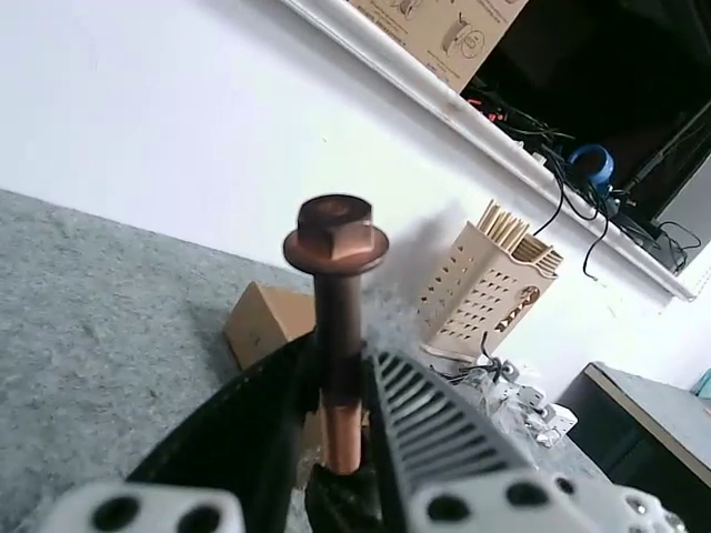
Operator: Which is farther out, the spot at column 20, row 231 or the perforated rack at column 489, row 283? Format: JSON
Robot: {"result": "perforated rack at column 489, row 283"}
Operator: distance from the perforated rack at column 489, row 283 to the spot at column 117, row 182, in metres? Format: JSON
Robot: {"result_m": 0.411}
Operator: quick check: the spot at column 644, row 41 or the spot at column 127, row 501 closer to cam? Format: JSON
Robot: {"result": "spot at column 127, row 501"}
